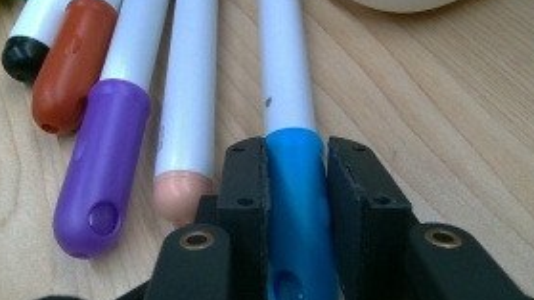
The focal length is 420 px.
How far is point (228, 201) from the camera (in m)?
0.070
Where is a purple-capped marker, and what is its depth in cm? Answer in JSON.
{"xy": [94, 195], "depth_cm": 9.9}
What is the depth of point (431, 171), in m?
0.119
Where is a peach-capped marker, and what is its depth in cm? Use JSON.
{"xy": [184, 161], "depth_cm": 10.4}
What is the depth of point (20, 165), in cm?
12.0
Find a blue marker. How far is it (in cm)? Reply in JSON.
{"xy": [303, 281], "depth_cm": 7.7}
